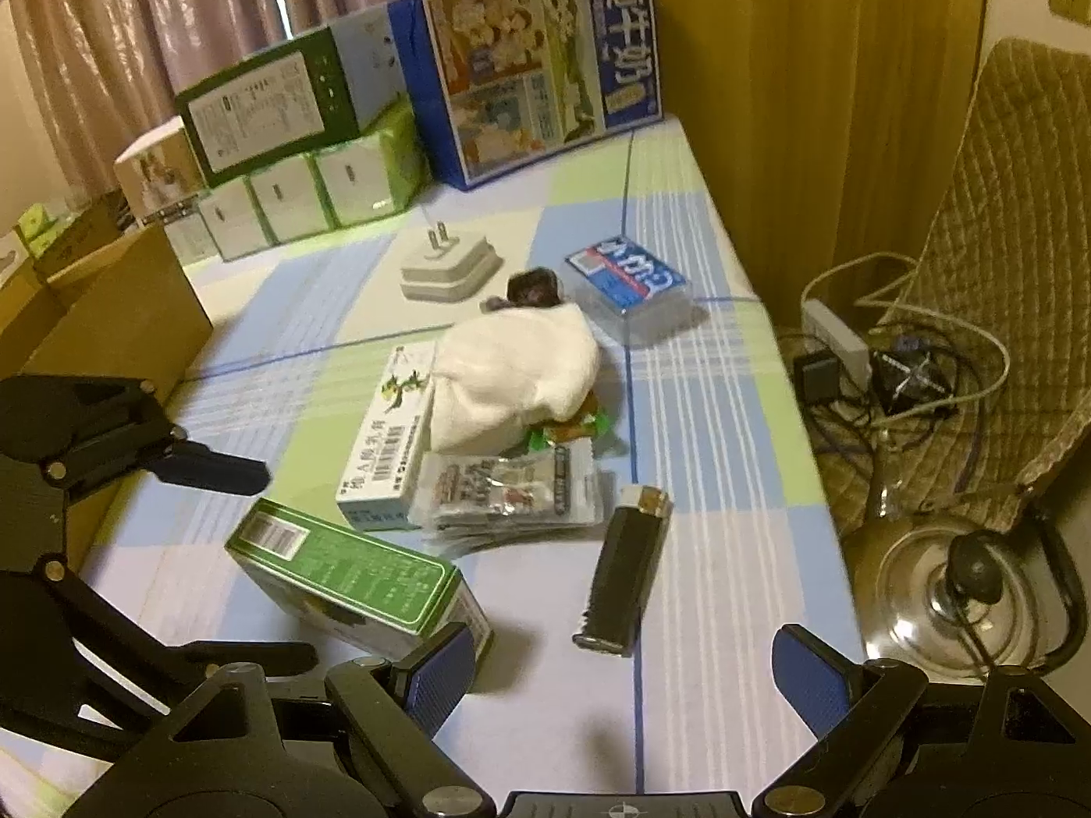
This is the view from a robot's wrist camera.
compared to the white plug, the black lighter is more to the right in this shot.
If the white plug were picked up and set down at the blue case at (629, 281), it would have traveled across the image to the right.
The vertical direction in the picture that takes the blue case at (629, 281) to the black lighter is down.
toward the white plug, the camera-relative depth direction for the black lighter: farther
The way the black lighter must go, vertically in the frame, to land at the white plug is up.
